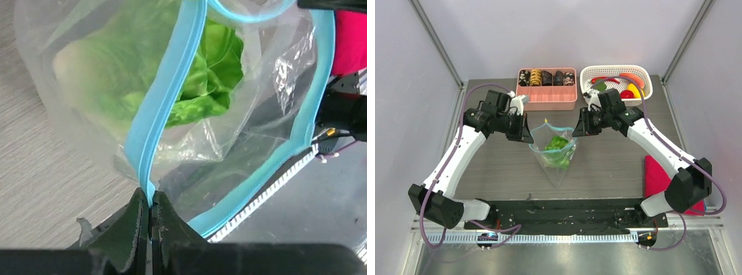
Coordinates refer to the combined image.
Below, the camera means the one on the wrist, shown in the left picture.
distance the light-blue zipper at column 165, row 97 and point column 4, row 20
a) 46.0 cm
b) 23.3 cm
c) 90.8 cm
b)
i need the depth for the light-blue zipper at column 165, row 97
a) 13.6 cm
b) 2.9 cm
c) 6.3 cm
a)
Is the camera more than 50 cm away from point column 10, row 30?
a) Yes
b) No
b)
In this image, which is closer: point column 33, row 44 or point column 116, row 196?
a) point column 116, row 196
b) point column 33, row 44
b)
Would you say point column 119, row 249 is behind point column 4, row 20, depth-wise, from the camera's view?
a) No
b) Yes
a)
